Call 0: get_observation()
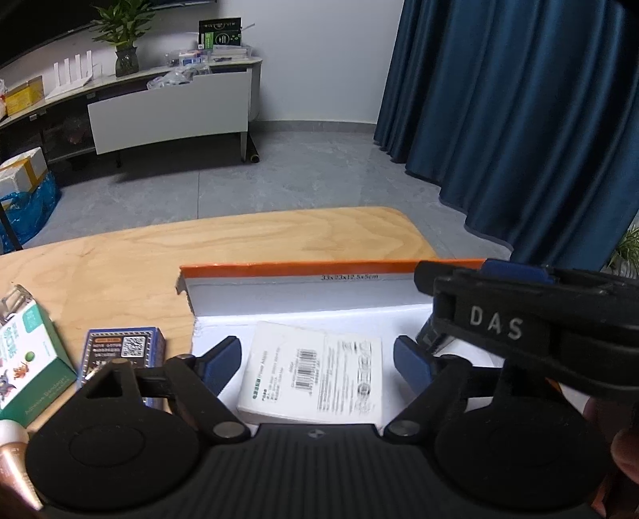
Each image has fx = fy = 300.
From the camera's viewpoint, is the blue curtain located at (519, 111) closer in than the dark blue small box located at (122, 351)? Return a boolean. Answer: False
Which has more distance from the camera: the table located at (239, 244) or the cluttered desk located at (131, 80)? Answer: The cluttered desk
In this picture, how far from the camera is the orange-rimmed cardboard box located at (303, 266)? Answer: 7.3 inches
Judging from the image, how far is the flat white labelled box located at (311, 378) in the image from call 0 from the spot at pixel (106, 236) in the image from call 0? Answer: 10.0 inches
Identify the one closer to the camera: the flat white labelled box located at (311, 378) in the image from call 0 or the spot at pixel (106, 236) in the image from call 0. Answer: The flat white labelled box located at (311, 378) in the image from call 0
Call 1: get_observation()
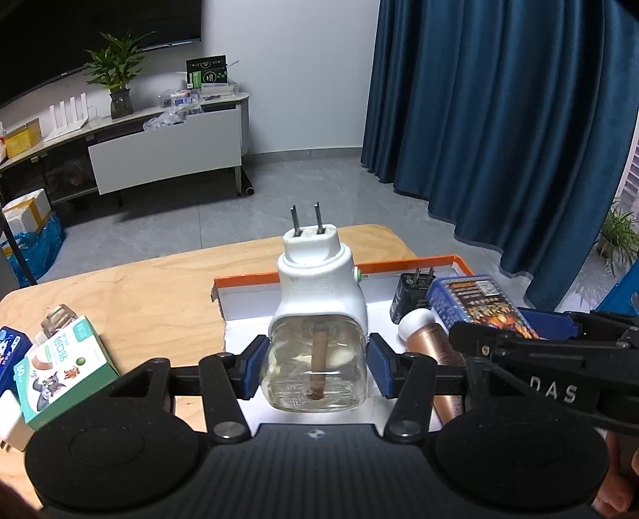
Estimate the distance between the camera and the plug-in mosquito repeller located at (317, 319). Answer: 5.5 inches
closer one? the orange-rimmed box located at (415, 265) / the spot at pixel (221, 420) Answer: The spot at pixel (221, 420)
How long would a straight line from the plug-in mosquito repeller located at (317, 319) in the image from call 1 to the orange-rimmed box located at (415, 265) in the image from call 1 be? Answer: 6.0 inches
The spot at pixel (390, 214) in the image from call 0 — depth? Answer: 12.7 inches
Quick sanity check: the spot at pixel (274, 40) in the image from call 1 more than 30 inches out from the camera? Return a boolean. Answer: True
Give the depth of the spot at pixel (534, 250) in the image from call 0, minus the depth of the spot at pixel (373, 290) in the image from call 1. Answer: 21.0 inches
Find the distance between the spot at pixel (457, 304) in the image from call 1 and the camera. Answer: 6.8 inches
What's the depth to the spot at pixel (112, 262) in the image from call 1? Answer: 34.8 inches
